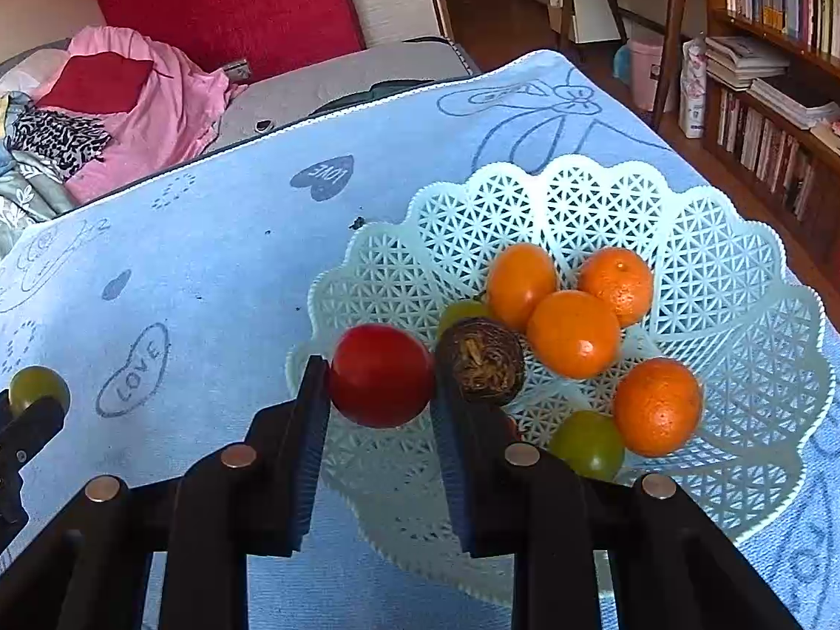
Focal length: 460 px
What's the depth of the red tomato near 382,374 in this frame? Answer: Estimated at 11.0 cm.
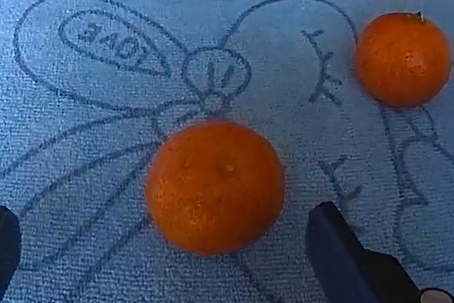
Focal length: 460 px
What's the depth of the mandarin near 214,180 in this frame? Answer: Estimated at 11.6 cm.
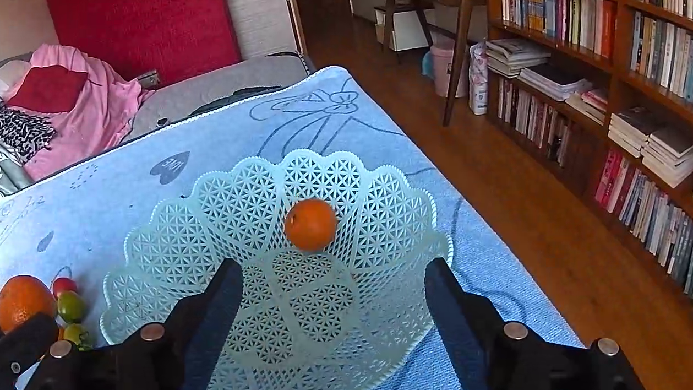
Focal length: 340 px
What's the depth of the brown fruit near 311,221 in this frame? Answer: Estimated at 23.8 cm.
